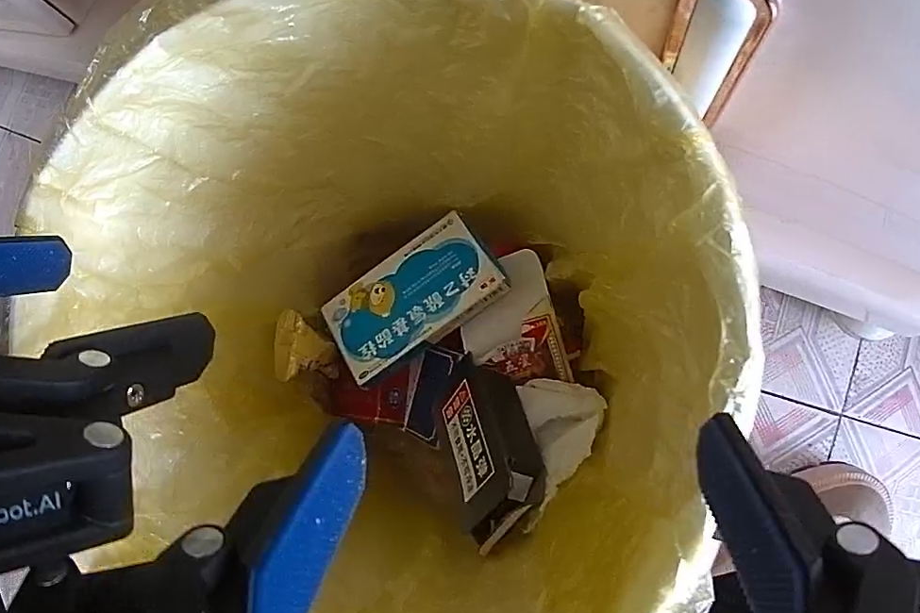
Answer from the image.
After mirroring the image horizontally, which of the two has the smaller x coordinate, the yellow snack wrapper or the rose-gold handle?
The rose-gold handle.
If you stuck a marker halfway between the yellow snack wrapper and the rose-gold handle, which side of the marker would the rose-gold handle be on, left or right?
Right.
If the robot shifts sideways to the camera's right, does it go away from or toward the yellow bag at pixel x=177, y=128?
Away from.
